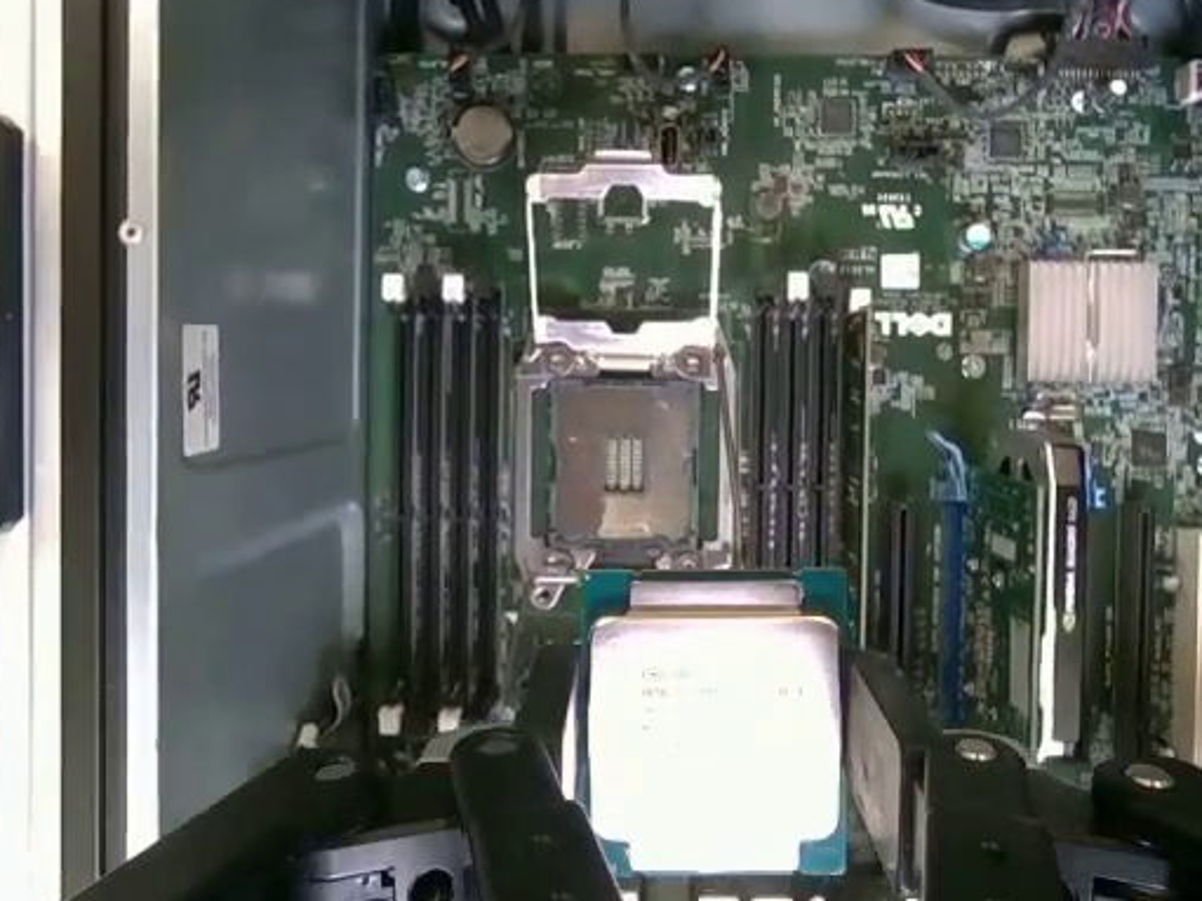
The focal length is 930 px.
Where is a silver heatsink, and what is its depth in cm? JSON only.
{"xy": [1090, 321], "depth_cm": 31.2}
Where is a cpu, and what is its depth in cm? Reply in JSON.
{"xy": [713, 721], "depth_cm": 14.9}
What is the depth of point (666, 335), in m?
0.315
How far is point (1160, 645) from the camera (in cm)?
31.7
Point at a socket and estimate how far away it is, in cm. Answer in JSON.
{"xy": [624, 464], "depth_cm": 32.2}
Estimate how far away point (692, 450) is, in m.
0.321
